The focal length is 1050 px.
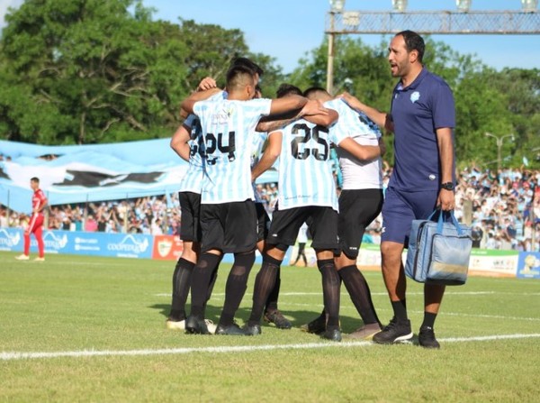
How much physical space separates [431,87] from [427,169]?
2.05 ft

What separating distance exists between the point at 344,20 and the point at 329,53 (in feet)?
5.30

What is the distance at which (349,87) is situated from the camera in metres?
75.2

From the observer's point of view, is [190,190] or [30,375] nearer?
[30,375]

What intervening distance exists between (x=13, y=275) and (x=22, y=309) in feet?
25.2

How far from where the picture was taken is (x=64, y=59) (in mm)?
65688

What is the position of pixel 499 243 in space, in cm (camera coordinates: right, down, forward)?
(643, 119, 2962)

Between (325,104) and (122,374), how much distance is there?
3976 millimetres

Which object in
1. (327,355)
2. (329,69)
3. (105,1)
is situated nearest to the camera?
(327,355)

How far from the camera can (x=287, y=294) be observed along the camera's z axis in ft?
50.1

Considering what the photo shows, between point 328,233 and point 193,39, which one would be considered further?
point 193,39

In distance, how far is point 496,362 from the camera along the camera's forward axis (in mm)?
6949

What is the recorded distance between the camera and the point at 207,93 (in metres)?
8.82

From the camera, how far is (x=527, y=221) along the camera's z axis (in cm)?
2911

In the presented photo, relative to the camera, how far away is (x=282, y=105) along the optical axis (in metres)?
8.30

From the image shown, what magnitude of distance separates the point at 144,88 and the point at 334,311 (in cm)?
6011

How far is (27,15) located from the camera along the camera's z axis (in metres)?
64.9

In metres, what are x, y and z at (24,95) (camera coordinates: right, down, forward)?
(-14.62, -6.33, 62.88)

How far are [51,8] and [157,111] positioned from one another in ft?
29.5

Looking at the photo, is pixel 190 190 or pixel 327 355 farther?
pixel 190 190

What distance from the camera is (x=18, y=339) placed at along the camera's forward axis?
7.61 metres

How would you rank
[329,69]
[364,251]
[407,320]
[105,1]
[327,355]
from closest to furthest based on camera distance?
[327,355] → [407,320] → [364,251] → [329,69] → [105,1]

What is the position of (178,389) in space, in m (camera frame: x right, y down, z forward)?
(-0.46, 0.95, 5.35)
